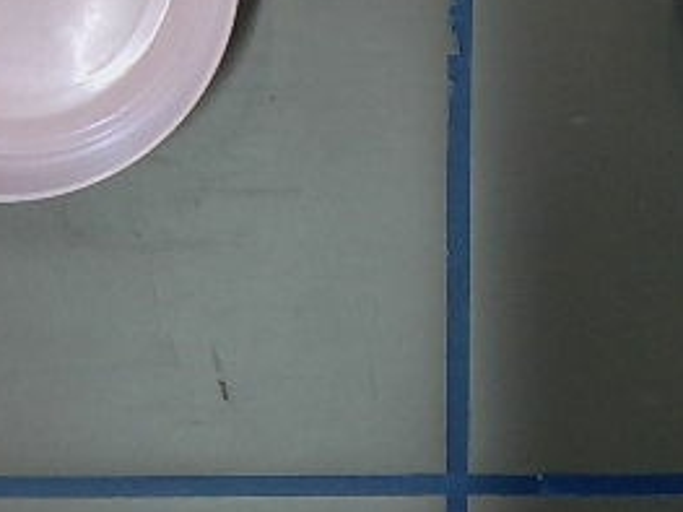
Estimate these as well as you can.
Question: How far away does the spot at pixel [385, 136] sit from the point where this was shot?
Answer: roughly 20.2 inches

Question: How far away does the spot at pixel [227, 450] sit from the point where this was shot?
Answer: roughly 21.9 inches

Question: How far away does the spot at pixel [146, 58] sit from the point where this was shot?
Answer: roughly 20.0 inches

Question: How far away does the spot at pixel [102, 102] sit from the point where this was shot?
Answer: roughly 20.3 inches

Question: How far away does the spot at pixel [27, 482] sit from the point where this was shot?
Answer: roughly 22.3 inches

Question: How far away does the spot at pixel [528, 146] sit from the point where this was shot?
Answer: roughly 20.1 inches

